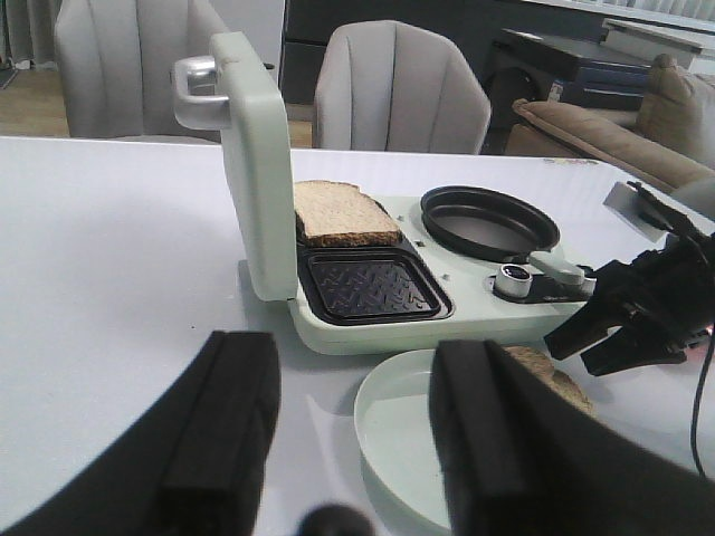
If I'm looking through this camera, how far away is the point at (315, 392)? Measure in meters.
0.46m from the camera.
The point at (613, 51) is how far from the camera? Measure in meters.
2.38m or so.
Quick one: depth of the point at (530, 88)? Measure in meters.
The depth is 2.21m.
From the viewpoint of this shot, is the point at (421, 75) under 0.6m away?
No.
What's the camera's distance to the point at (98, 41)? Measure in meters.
Roughly 1.50m.
